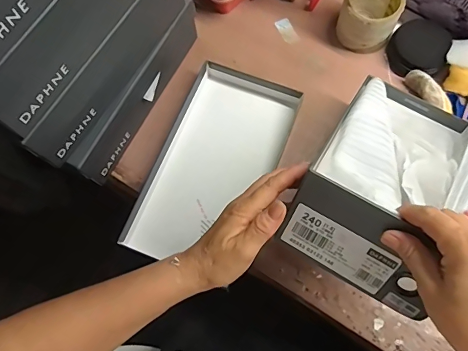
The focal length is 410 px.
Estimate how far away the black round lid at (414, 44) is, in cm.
64.8
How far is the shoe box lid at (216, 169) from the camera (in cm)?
60.8
